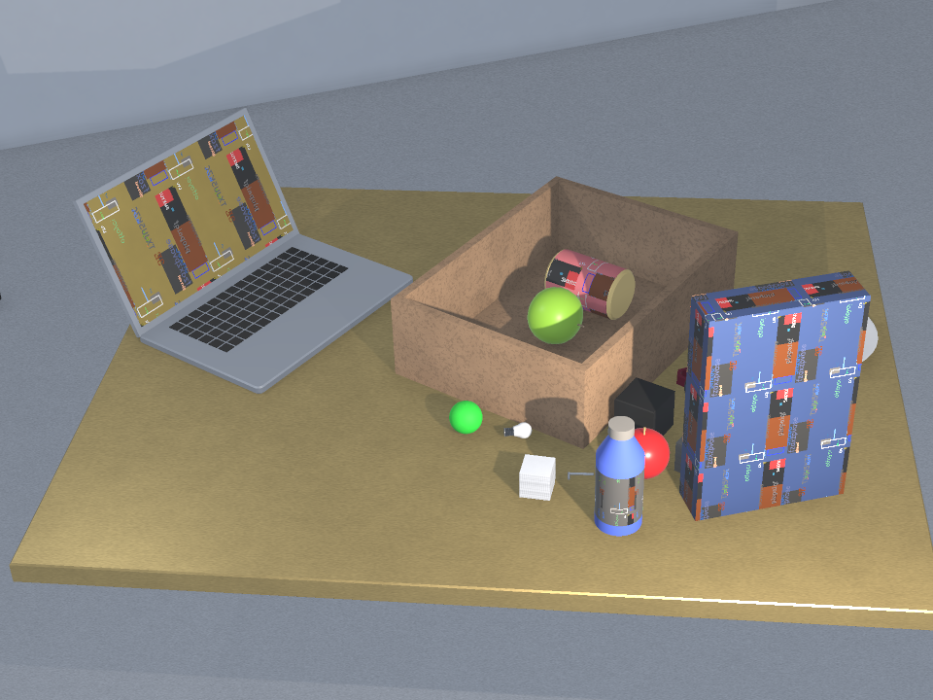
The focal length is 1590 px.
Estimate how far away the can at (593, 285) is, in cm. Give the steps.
Physical span ≈ 12.7 cm
Edge pixels: (546, 270), (632, 298)
Apparent span = √((632 - 546)² + (298 - 270)²) = 90 px
Distance = focal length · physical span / apparent span = 1590 · 12.7 / 90 = 224.4 cm
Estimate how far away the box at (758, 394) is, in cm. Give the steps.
Physical span ≈ 19.9 cm
Edge pixels: (685, 390), (855, 400)
Apparent span = √((855 - 685)² + (400 - 390)²) = 170 px
Distance = focal length · physical span / apparent span = 1590 · 19.9 / 170 = 186.1 cm
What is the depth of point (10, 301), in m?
3.53
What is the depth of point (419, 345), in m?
2.09
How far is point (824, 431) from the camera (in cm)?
185.3
